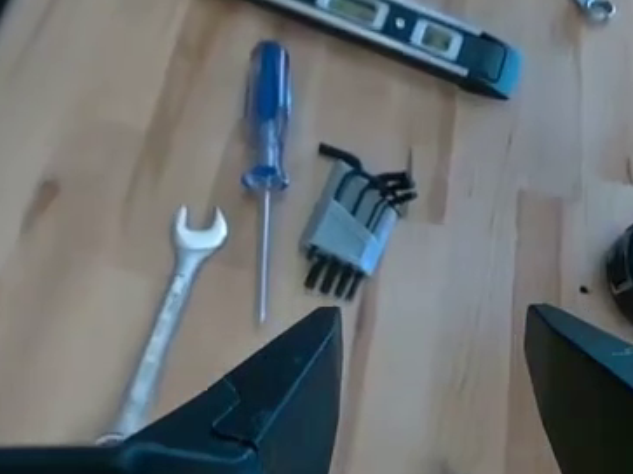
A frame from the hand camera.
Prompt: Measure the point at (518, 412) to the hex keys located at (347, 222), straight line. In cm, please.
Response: 13.7 centimetres

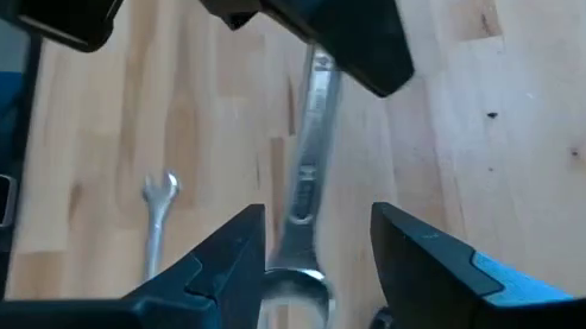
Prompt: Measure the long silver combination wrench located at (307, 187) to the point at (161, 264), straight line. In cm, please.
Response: 20.8 centimetres

